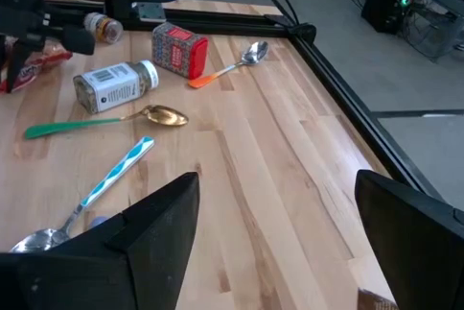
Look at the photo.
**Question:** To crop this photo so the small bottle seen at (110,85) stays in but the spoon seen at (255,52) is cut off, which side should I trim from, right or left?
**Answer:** right

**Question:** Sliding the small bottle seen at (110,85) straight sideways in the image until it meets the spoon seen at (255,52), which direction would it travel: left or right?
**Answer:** right

